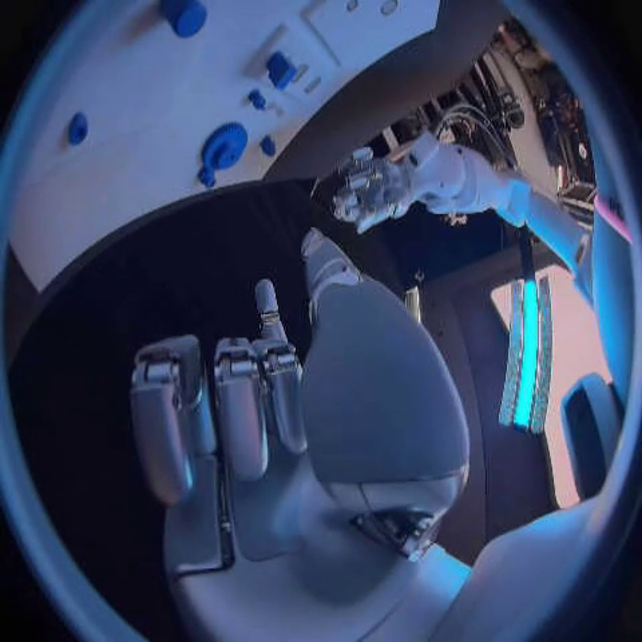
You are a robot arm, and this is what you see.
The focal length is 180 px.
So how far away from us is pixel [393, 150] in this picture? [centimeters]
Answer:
approx. 117.9 cm
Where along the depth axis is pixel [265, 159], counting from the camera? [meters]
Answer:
approx. 0.276 m
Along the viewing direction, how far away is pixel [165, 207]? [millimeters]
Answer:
approx. 178 mm
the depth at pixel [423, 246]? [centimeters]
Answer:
approx. 225.6 cm
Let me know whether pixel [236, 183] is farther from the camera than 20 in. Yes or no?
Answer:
no
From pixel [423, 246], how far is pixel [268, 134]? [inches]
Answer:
approx. 105.5 in
